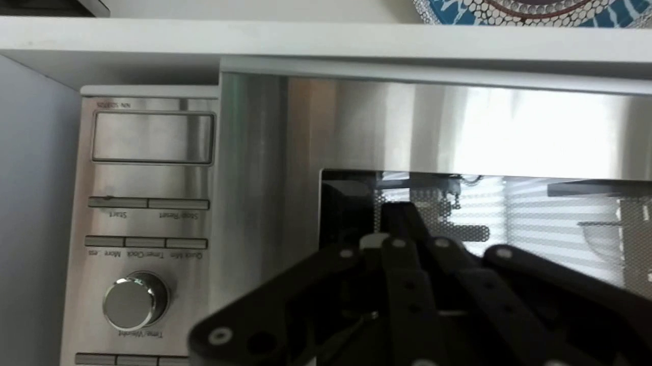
1. How far would I have to move to get from the round knob near x=134, y=303 to the point at x=198, y=233 in a straight line? Reply in plain English.
Straight line: 4.7 centimetres.
2. Judging by depth only, is the point at x=503, y=267 nearer to the viewer than the point at x=157, y=157? Reply YES or NO.
YES.
3. 30 centimetres — is the button panel near x=144, y=223 closer than that to the camera? Reply YES or NO.
YES.
4. From the viewpoint of this shot, is the round knob near x=134, y=303 under 40 centimetres away? Reply YES or NO.
YES.
5. What's the depth to the point at x=198, y=233? Reply in plain English.
It's 20.7 centimetres away.
6. In the actual world, the point at x=157, y=157 is how far from the button panel near x=144, y=223? Reply in plain English.
Close to 3.8 centimetres.
7. What's the z-distance of the point at x=209, y=208 from the camera? Reply in plain English.
20.8 centimetres, roughly.
8. Tell me the distance from the camera to the point at x=187, y=38. Reply in plain English.
Maybe 20.3 centimetres.
